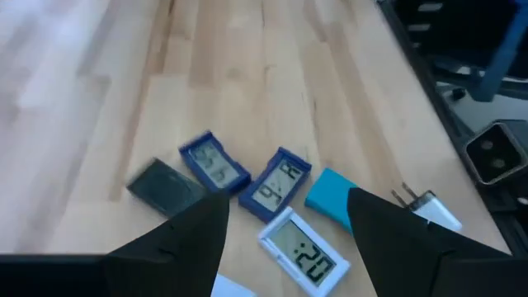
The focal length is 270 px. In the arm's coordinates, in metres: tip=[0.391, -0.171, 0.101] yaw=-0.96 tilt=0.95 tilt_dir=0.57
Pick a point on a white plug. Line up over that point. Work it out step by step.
White plug: at (429, 209)
Going straight down, the gripper lands at: (273, 255)
Offset right in the picture: about 0.117 m
Offset up in the picture: about 0.030 m
Picture right, in the arm's axes = (cos(yaw), sin(yaw)) = (cos(-0.96), sin(-0.96)) = (0.574, -0.819)
Picture up, in the arm's axes = (-sin(yaw), cos(yaw)) = (0.819, 0.574)
Move = offset right * picture right + offset up * picture up = 0.117 * (0.574, -0.819) + 0.030 * (0.819, 0.574) = (0.092, -0.079) m
Goal = tip + move = (0.391, -0.171) + (0.092, -0.079) = (0.483, -0.250) m
Distance to move = sqrt(0.092^2 + (-0.079)^2) = 0.121 m
Lined up to begin with (within 0.02 m)? 0.121 >= 0.02, so no
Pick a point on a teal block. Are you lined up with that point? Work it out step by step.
Teal block: at (331, 198)
Going straight down, the gripper lands at: (273, 255)
Offset right in the picture: about 0.047 m
Offset up in the picture: about 0.044 m
Picture right, in the arm's axes = (cos(yaw), sin(yaw)) = (cos(-0.96), sin(-0.96)) = (0.574, -0.819)
Picture up, in the arm's axes = (-sin(yaw), cos(yaw)) = (0.819, 0.574)
Move = offset right * picture right + offset up * picture up = 0.047 * (0.574, -0.819) + 0.044 * (0.819, 0.574) = (0.063, -0.013) m
Goal = tip + move = (0.391, -0.171) + (0.063, -0.013) = (0.454, -0.184) m
Distance to move = sqrt(0.063^2 + (-0.013)^2) = 0.064 m
Lined up (within 0.02 m)? 0.064 >= 0.02, so no
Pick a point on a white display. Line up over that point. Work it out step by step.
White display: at (301, 257)
Going straight down, the gripper lands at: (273, 255)
Offset right in the picture: about 0.020 m
Offset up in the picture: about -0.001 m
Picture right, in the arm's axes = (cos(yaw), sin(yaw)) = (cos(-0.96), sin(-0.96)) = (0.574, -0.819)
Picture up, in the arm's axes = (-sin(yaw), cos(yaw)) = (0.819, 0.574)
Move = offset right * picture right + offset up * picture up = 0.020 * (0.574, -0.819) + (-0.001) * (0.819, 0.574) = (0.011, -0.017) m
Goal = tip + move = (0.391, -0.171) + (0.011, -0.017) = (0.402, -0.188) m
Distance to move = sqrt(0.011^2 + (-0.017)^2) = 0.02025 m
Lined up to begin with (within 0.02 m)? 0.02025 >= 0.02, so no
